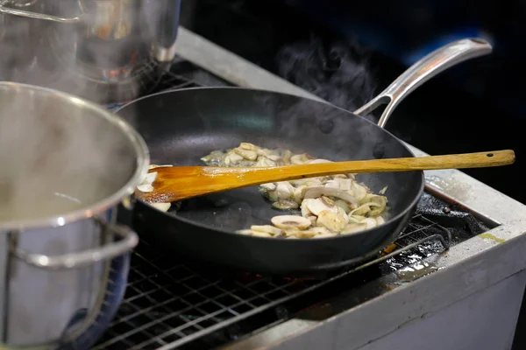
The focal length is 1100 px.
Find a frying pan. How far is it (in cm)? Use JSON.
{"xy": [288, 130], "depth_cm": 100.7}
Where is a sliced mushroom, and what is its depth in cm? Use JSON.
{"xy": [330, 193], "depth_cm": 90.7}
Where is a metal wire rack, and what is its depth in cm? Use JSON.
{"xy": [238, 297], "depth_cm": 77.9}
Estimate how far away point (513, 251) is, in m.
0.895
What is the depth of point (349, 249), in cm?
77.3
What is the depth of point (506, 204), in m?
0.949
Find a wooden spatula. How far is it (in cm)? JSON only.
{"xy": [257, 176], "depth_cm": 86.5}
